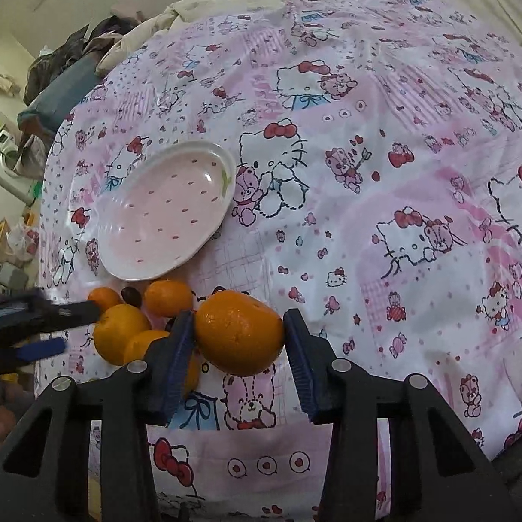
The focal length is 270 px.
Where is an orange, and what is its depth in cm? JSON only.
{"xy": [239, 332], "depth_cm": 10.6}
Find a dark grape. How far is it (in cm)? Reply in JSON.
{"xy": [132, 296], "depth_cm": 26.7}
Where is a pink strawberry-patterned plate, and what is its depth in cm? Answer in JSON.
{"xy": [172, 203], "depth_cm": 32.5}
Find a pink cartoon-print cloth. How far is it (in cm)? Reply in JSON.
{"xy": [413, 195], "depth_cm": 19.4}
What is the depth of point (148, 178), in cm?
35.1
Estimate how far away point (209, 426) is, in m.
0.169
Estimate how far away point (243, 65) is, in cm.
38.7
